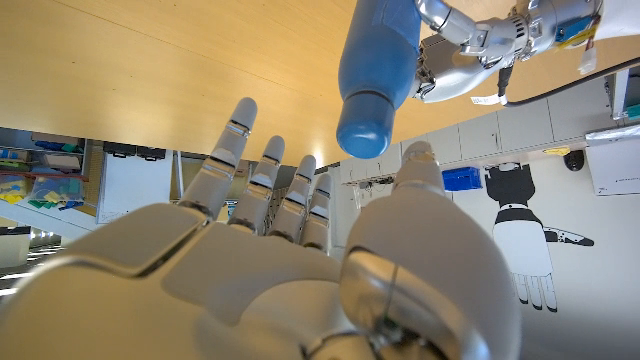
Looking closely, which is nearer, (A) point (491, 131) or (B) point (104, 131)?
(B) point (104, 131)

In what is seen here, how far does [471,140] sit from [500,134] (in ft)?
0.963

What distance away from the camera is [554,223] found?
8.762 feet

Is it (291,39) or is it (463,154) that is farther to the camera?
(463,154)

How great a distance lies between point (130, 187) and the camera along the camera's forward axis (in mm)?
4278

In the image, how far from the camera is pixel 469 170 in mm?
3072

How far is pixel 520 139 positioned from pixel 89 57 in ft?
11.238

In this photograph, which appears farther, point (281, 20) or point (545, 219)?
point (545, 219)

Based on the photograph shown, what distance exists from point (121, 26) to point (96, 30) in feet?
0.203

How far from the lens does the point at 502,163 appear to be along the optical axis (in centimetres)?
295.5

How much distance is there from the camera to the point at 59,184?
12.155 feet

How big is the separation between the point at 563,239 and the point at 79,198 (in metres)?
7.213

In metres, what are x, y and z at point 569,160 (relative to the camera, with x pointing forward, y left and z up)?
(2.478, -2.823, 0.257)

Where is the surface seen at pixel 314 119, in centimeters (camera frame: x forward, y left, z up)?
(98.7, 0.8, 27.2)

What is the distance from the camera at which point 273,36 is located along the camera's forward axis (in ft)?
1.790

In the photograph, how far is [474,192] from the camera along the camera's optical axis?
10.792 ft

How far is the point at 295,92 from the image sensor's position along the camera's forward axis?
2.547ft
